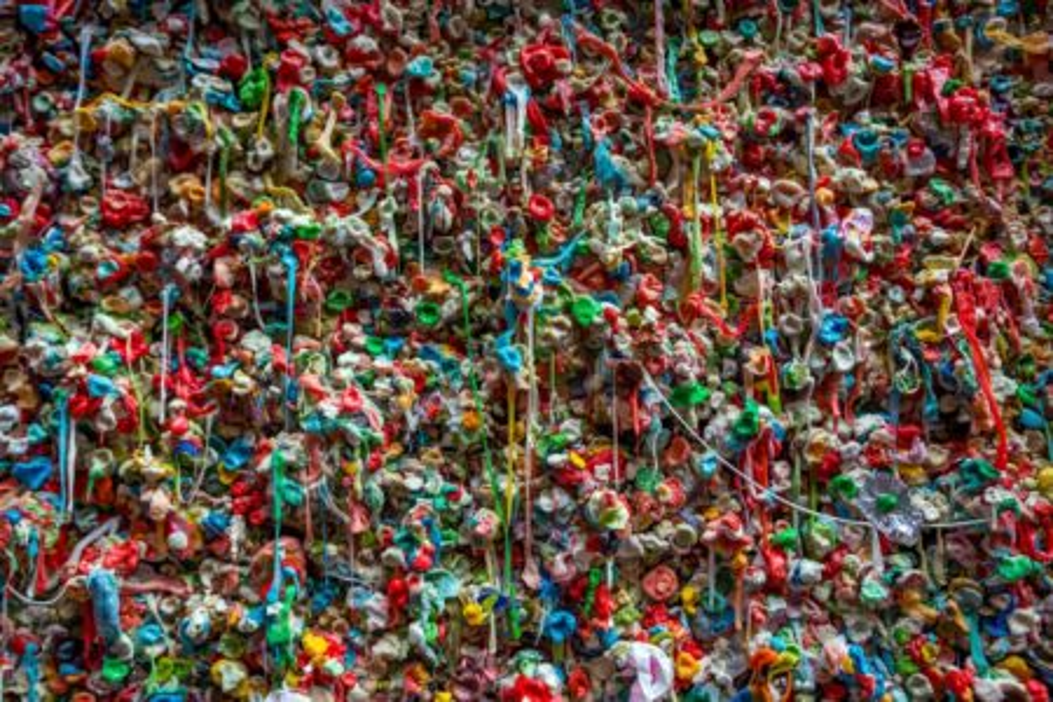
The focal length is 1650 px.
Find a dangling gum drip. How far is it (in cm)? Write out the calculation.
Position in the image: (979, 361)
Edge pixels: (958, 274), (1007, 466)
Span in the image = sqrt((1007 - 958)^2 + (466 - 274)^2) = 198 px
Physical span: about 18.0 cm
Distance = focal length * physical span / span in the image = 1650 * 18.0 / 198 = 150.0 cm
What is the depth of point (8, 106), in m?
1.430
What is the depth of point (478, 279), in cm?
146.3
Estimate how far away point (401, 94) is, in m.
1.497
